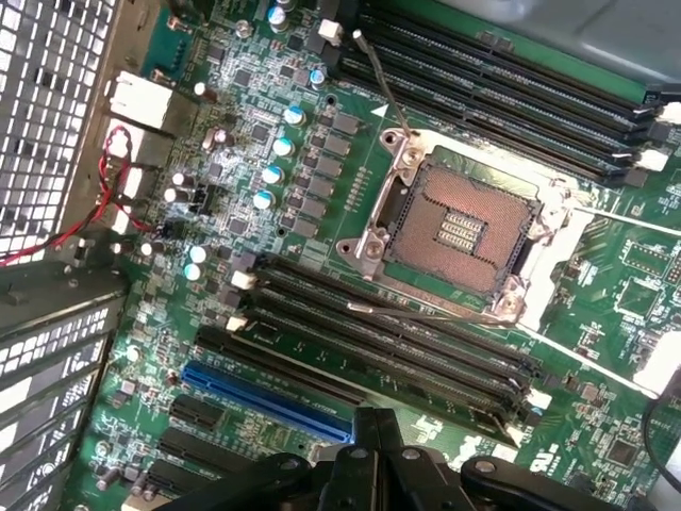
**Estimate the distance from the camera to the empty processor socket.**
20.0 cm, roughly.

**How broad is the empty processor socket?**
5.9 cm wide.

